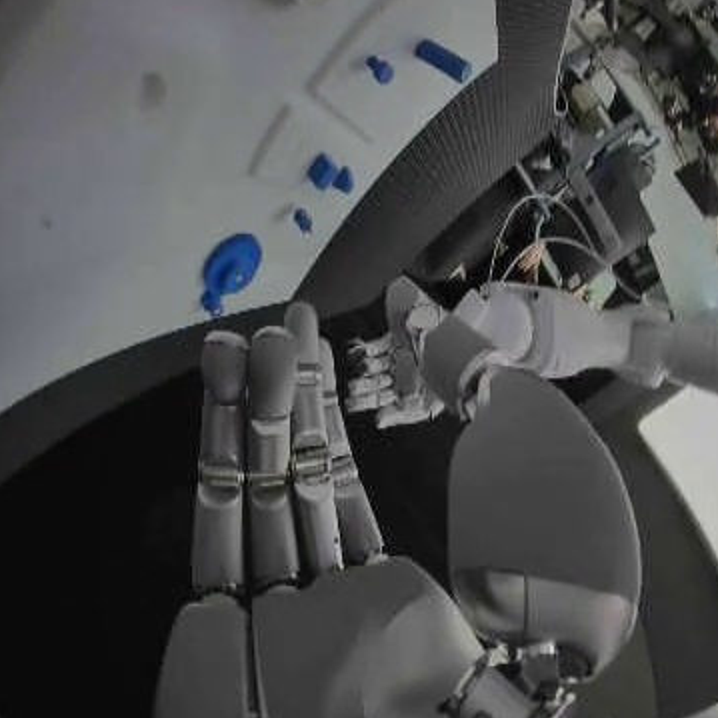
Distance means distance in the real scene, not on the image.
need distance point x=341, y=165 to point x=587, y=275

Looks like 133.9 cm.

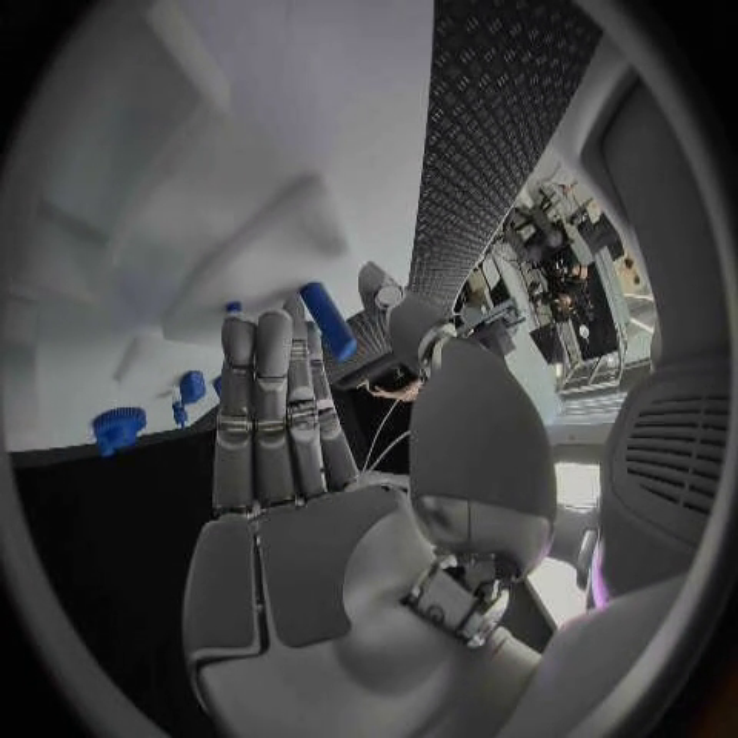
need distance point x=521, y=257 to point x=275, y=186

Looks like 259.8 cm.

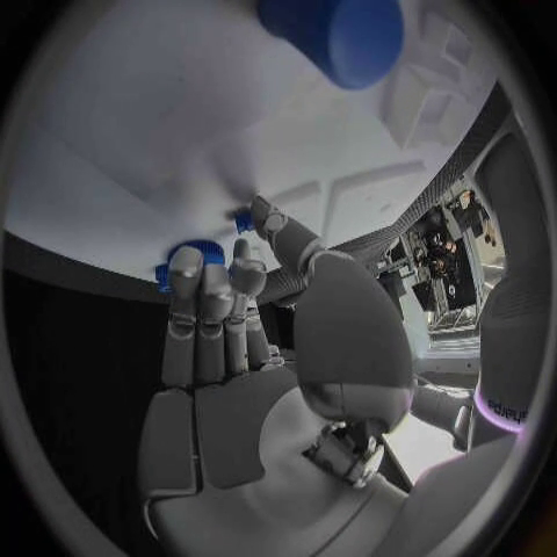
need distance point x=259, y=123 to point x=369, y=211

Looks like 17.0 cm.

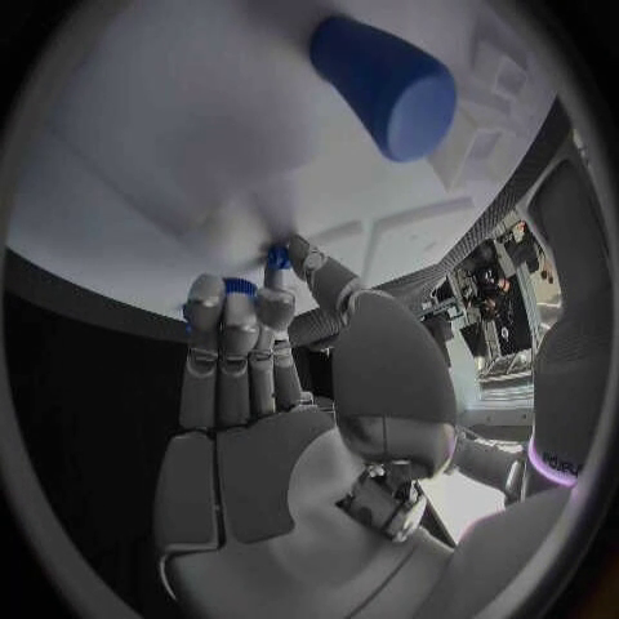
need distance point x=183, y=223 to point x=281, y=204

Looks like 5.7 cm.

